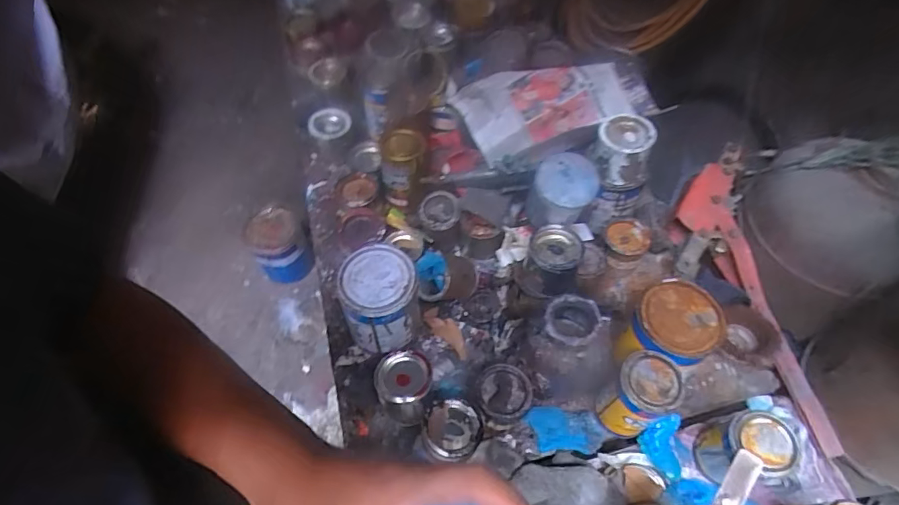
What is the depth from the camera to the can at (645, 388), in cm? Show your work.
Edge pixels: (668, 357), (618, 436)
Physical size parallel to the image plane ≈ 11.7 cm
Size in the image = √((668 − 618)² + (436 − 357)²) = 93 px
Focal length ≈ 490 px
Depth = focal length × physical size ÷ size in the image = 490 × 11.7 ÷ 93 = 61.6 cm
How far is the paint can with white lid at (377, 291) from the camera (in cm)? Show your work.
Edge pixels: (377, 242), (377, 354)
Physical size parallel to the image plane ≈ 15.6 cm
Size in the image = 354 − 242 = 112 px
Depth = focal length × physical size ÷ size in the image = 490 × 15.6 ÷ 112 = 68.2 cm
